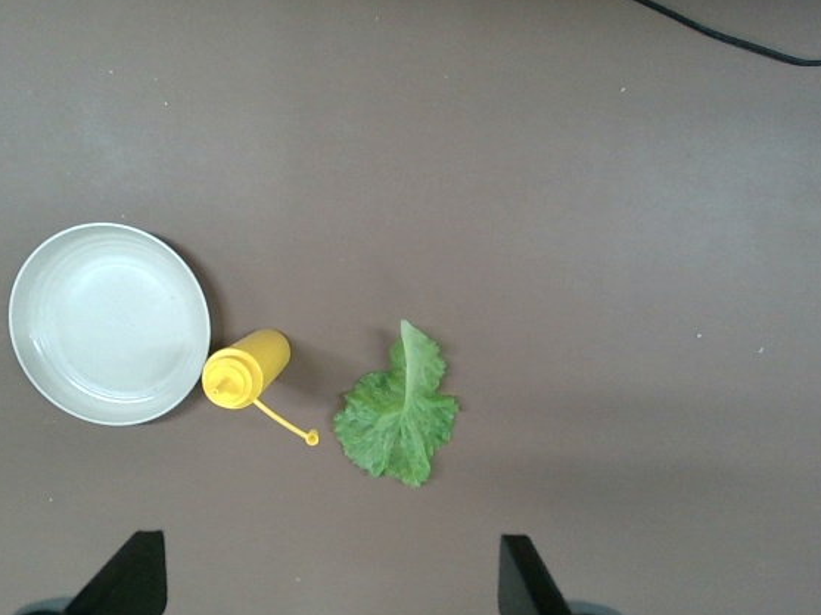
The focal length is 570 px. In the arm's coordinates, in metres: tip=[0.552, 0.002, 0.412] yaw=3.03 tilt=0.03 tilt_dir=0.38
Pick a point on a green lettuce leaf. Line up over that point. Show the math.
Green lettuce leaf: at (395, 419)
Going straight down, the gripper lands at: (370, 346)
Offset right in the image ≈ 0.024 m
Offset up in the image ≈ -0.070 m
Image right, in the arm's axes = (cos(yaw), sin(yaw)) = (cos(3.03), sin(3.03)) = (-0.994, 0.111)
Image up, in the arm's axes = (-sin(yaw), cos(yaw)) = (-0.111, -0.994)
Move = offset right × image right + offset up × image up = 0.024 × (-0.994, 0.111) + (-0.070) × (-0.111, -0.994) = (-0.016, 0.072) m
Target = tip + move = (0.552, 0.002) + (-0.016, 0.072) = (0.536, 0.074) m
Distance to move = √((-0.016)² + 0.072²) = 0.074 m
Lined up to begin with (within 0.02 m)? 0.074 ≥ 0.02, so no
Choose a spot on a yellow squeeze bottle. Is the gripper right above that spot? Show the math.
Yellow squeeze bottle: at (242, 370)
Going straight down, the gripper lands at: (370, 346)
Offset right in the image ≈ -0.092 m
Offset up in the image ≈ 0.004 m
Image right, in the arm's axes = (cos(yaw), sin(yaw)) = (cos(3.03), sin(3.03)) = (-0.994, 0.111)
Image up, in the arm's axes = (-sin(yaw), cos(yaw)) = (-0.111, -0.994)
Move = offset right × image right + offset up × image up = -0.092 × (-0.994, 0.111) + 0.004 × (-0.111, -0.994) = (0.091, -0.014) m
Target = tip + move = (0.552, 0.002) + (0.091, -0.014) = (0.643, -0.012) m
Distance to move = √(0.091² + (-0.014)²) = 0.092 m
Lined up (within 0.02 m)? 0.092 ≥ 0.02, so no
